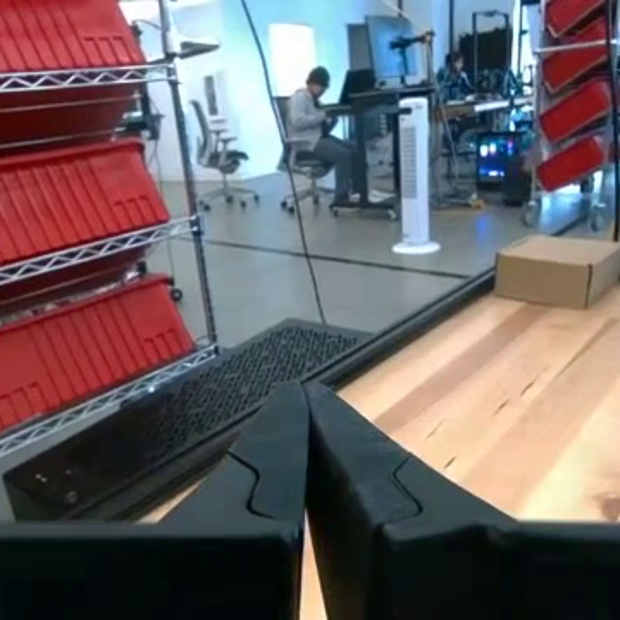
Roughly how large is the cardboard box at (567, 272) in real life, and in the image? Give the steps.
Actual span ≈ 13.4 cm
Endpoints: (496, 267), (618, 276)
Span in the image = √((618 − 496)² + (276 − 267)²) = 122 px
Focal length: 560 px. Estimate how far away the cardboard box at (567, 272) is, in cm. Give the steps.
Distance = focal length × actual span ÷ span in the image = 560 × 13.4 ÷ 122 = 61.5 cm
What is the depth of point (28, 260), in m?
1.054
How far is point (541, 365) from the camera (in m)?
0.495
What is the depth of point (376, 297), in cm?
282.3
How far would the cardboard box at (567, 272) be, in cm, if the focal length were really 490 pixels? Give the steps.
Distance = focal length × actual span ÷ span in the image = 490 × 13.4 ÷ 122 = 53.8 cm
